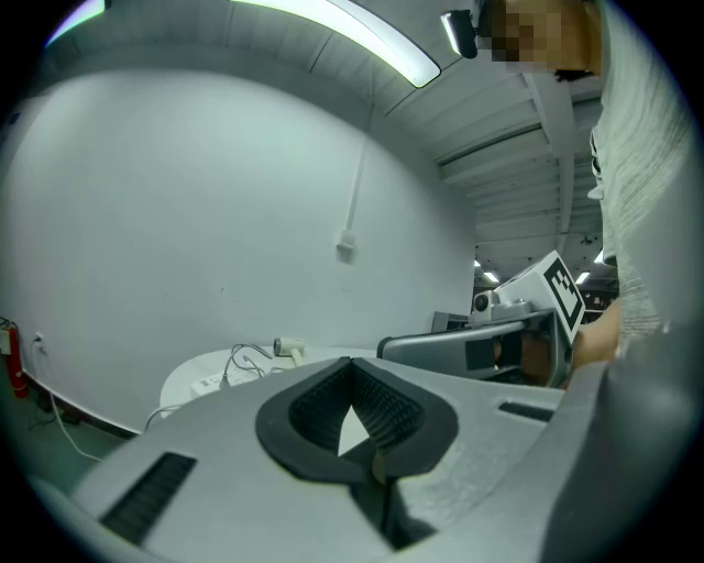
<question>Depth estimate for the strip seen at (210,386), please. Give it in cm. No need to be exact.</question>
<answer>~27 centimeters</answer>
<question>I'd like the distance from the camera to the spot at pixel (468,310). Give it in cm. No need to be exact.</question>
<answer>~184 centimeters</answer>
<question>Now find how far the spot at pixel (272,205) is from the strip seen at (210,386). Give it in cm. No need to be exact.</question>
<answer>~71 centimeters</answer>
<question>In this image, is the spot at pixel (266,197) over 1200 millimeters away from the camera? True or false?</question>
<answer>False</answer>
